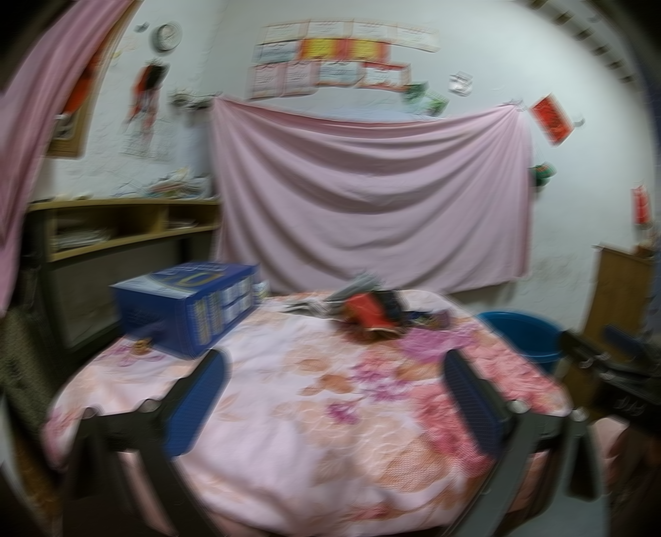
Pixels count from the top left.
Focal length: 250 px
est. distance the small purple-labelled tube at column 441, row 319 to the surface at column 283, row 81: 149 centimetres
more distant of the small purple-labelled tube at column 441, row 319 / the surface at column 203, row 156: the surface at column 203, row 156
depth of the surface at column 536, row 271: 124 centimetres
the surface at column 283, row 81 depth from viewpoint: 112 centimetres
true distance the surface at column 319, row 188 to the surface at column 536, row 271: 144 centimetres
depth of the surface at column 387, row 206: 122 centimetres
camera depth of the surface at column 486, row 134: 106 centimetres
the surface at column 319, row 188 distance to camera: 120 centimetres
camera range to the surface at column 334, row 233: 125 centimetres
